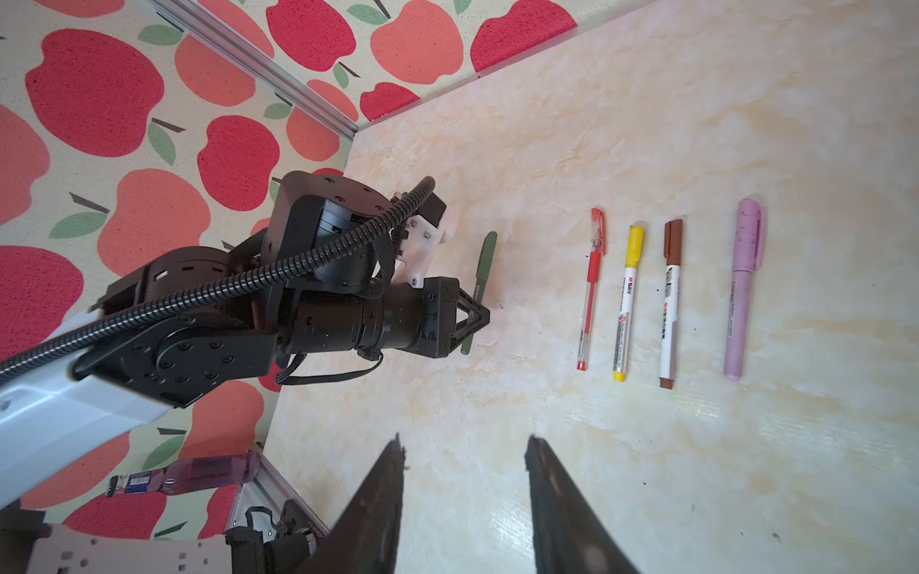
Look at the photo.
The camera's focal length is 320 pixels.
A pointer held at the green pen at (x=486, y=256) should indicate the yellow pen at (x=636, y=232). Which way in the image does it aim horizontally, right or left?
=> Right.
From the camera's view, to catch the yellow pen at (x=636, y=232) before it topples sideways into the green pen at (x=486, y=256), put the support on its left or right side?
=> Left.
